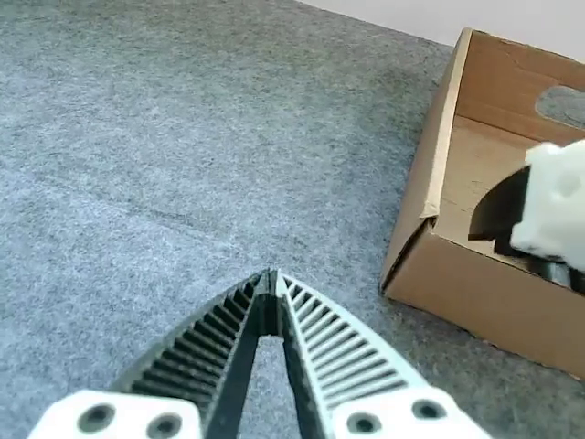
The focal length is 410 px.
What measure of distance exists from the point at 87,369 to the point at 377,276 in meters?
0.139

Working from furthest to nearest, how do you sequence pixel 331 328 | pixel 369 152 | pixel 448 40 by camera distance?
pixel 448 40
pixel 369 152
pixel 331 328

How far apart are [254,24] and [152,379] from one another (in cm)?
31.1

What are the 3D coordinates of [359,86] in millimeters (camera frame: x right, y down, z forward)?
(56, -96, 313)

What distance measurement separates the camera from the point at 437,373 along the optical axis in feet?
0.622

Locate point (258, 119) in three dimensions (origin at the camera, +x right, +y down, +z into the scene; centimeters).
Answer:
(-1.8, -6.2, 27.0)

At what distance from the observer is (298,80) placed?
302 millimetres

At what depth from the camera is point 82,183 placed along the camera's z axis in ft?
0.724

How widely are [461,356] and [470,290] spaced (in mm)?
42

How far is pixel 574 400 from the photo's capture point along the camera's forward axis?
0.192 m

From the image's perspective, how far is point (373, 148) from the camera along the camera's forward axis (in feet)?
0.902

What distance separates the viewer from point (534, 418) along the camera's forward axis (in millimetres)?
184

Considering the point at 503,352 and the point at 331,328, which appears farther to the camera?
the point at 503,352

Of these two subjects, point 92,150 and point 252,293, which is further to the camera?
point 92,150

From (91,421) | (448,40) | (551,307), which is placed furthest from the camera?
(448,40)

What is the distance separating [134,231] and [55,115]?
0.100 metres

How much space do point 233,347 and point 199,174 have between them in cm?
14.9

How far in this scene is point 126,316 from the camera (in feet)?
0.598

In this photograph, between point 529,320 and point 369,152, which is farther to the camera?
point 369,152

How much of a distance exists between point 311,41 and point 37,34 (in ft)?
0.655

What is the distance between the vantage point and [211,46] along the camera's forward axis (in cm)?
30.5

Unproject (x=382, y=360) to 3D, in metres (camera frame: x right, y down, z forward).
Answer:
(0.021, 0.031, 0.089)

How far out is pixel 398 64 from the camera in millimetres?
341
